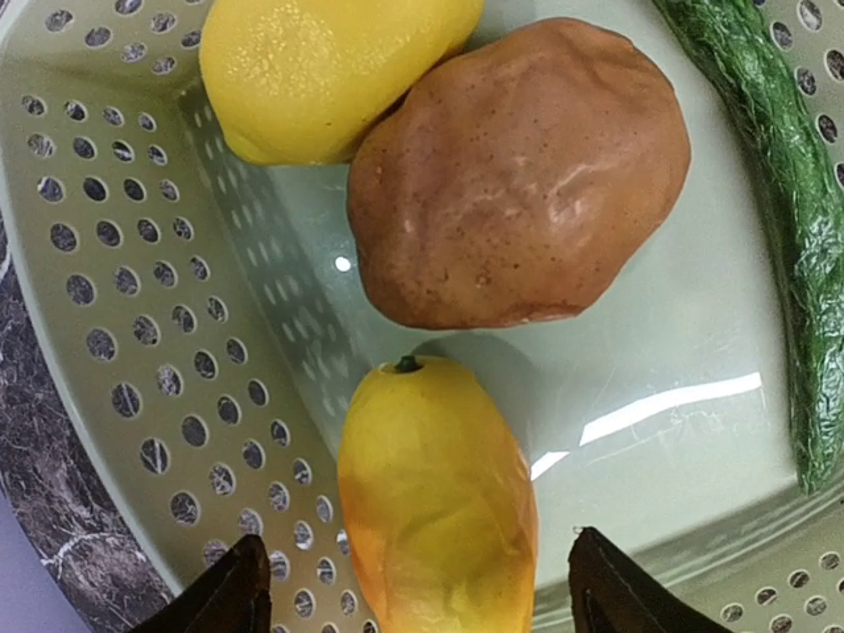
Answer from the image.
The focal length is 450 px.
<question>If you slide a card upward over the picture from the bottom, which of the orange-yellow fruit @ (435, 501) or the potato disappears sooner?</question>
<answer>The orange-yellow fruit.</answer>
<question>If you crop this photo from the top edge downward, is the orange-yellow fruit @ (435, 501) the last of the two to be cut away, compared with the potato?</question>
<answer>Yes.</answer>
